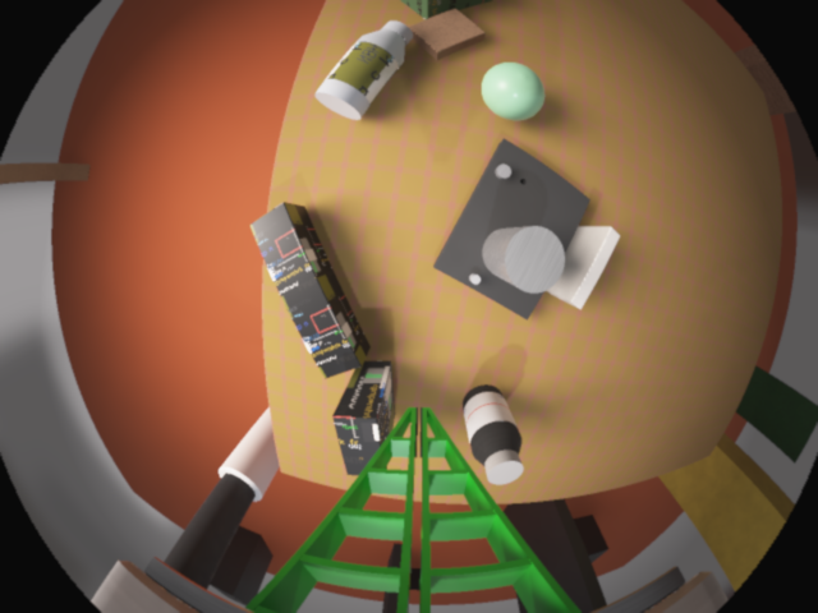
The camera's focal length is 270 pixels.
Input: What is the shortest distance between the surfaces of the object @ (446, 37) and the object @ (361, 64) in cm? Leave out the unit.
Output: 0.9
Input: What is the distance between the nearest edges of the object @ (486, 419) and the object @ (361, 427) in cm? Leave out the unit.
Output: 7.4
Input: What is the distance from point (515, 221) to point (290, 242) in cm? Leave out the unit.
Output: 18.9
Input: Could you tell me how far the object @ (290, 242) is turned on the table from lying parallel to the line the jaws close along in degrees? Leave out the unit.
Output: 67
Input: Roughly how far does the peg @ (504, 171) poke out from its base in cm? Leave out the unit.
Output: 0.6
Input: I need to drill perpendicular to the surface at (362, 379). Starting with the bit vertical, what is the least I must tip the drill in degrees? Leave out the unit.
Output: 90
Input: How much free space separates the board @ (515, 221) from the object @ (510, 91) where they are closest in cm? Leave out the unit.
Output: 2.0
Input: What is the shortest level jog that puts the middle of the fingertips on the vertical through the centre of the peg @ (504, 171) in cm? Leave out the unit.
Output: 14.1
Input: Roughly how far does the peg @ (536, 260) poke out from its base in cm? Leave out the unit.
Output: 6.5
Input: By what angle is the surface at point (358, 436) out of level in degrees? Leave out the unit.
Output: 0
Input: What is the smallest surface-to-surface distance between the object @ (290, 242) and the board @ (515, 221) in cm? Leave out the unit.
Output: 8.7
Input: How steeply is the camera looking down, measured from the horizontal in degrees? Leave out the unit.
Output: 75
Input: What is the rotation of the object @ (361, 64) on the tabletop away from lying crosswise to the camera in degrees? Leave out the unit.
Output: 59
